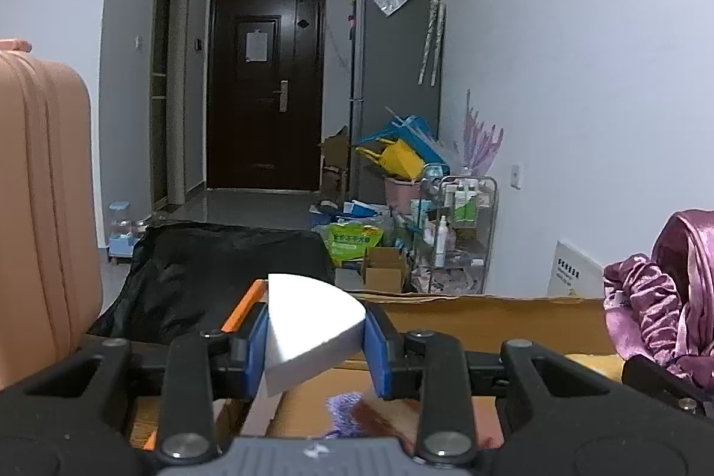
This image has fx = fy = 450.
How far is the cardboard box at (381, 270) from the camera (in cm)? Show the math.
Real size ≈ 21.4 cm
Endpoints: (361, 270), (407, 270)
Size in pixels = 407 − 361 = 46 px
Distance from the camera = focal length × real size ÷ size in pixels = 450 × 21.4 ÷ 46 = 209.3 cm
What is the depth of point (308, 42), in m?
4.33
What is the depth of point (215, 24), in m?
4.27
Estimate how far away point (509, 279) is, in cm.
158.3
